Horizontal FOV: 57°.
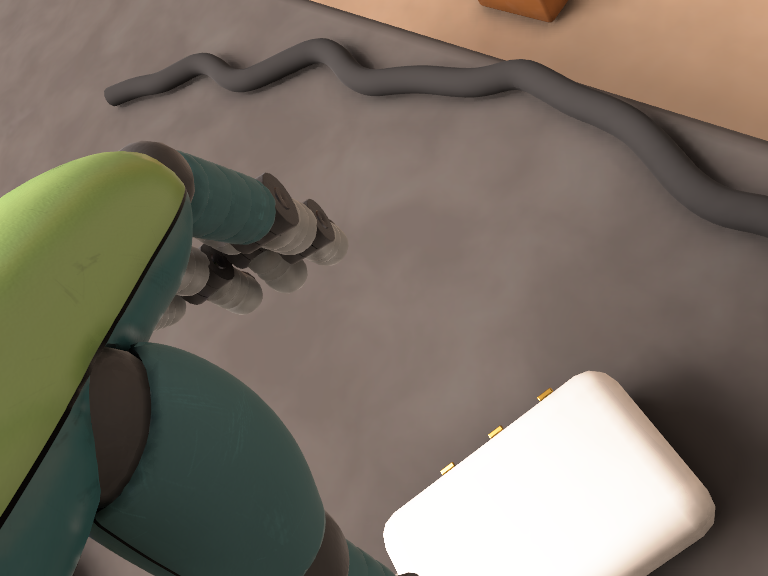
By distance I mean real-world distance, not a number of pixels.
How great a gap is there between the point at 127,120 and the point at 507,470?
39.4cm

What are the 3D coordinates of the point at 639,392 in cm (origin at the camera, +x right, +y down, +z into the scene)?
(9.2, 3.8, 25.7)

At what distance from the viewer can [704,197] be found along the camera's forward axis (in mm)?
259

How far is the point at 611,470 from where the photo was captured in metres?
0.22

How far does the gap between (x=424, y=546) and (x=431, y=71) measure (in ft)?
0.74

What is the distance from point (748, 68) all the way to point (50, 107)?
0.98 metres

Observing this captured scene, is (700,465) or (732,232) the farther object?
(732,232)

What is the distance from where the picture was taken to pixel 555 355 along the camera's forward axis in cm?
27.8

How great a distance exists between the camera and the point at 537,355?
28.2 centimetres

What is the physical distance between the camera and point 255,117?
1.418 feet

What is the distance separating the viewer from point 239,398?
10.4 centimetres

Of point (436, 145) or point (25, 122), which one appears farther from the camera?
point (25, 122)

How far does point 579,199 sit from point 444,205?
6.4 centimetres

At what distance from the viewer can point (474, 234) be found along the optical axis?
31.9 centimetres

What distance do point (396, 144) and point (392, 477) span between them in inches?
6.63

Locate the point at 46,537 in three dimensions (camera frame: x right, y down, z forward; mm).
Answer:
(-37, 27, 77)

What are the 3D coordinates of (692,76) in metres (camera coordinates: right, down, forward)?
(0.484, -0.331, 1.112)

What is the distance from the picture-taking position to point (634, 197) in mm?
288

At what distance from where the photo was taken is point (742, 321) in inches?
9.80

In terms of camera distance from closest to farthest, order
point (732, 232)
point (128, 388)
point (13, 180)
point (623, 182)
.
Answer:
point (128, 388) → point (732, 232) → point (623, 182) → point (13, 180)

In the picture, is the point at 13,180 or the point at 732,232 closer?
the point at 732,232

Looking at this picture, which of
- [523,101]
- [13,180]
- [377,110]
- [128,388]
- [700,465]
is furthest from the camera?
[13,180]
